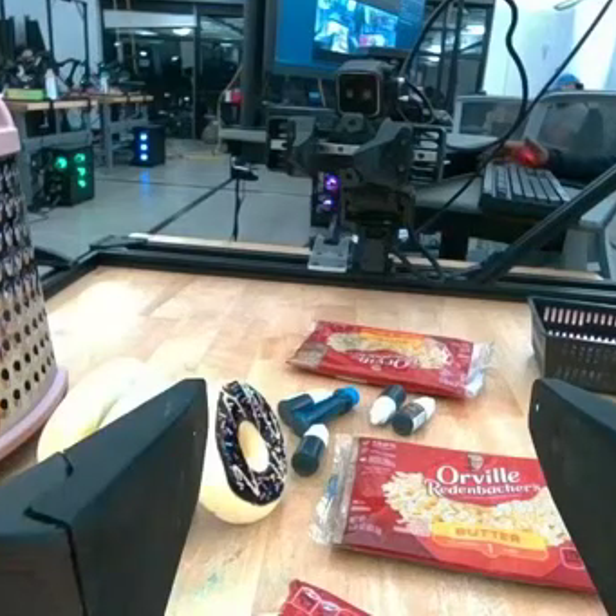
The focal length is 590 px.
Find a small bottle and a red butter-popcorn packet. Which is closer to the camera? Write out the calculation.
Small bottle: at (391, 400), depth: about 45.8 cm
Red butter-popcorn packet: at (367, 354), depth: about 53.7 cm
Comparison: 45.8 < 53.7
Closer: small bottle
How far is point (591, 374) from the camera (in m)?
0.51
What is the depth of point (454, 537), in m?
0.32
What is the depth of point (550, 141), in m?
1.70
